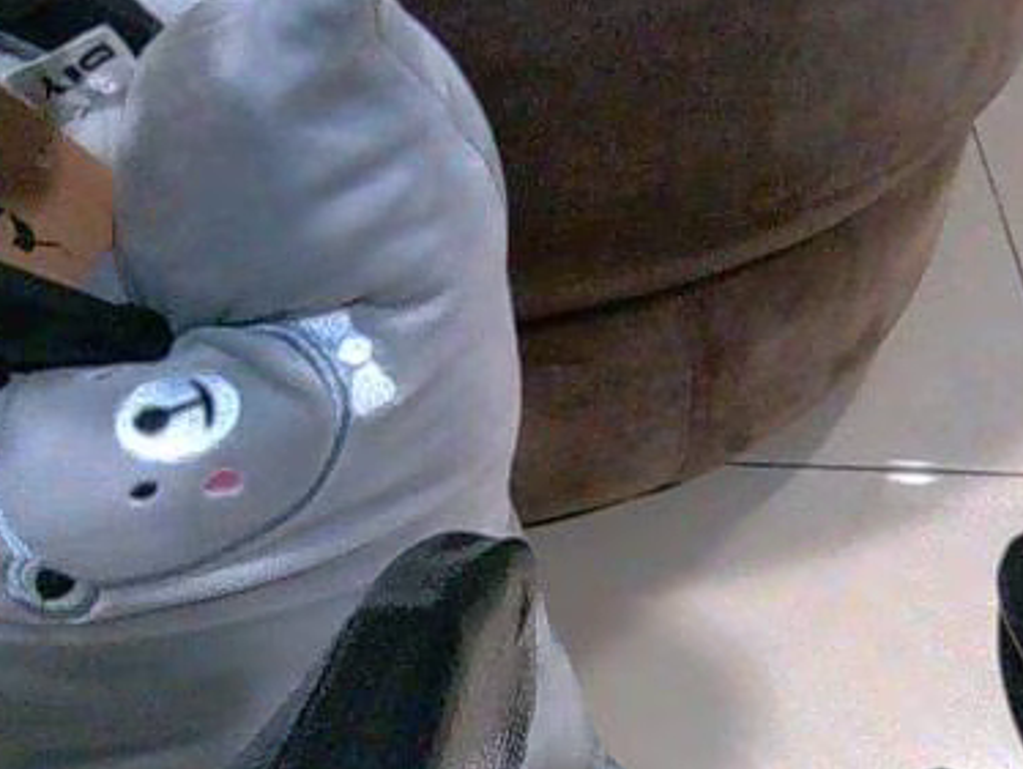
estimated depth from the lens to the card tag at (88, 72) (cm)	22.4
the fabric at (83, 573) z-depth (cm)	24.5
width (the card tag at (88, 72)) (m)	0.013
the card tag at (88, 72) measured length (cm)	2.4
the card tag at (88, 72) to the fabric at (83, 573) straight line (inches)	4.2
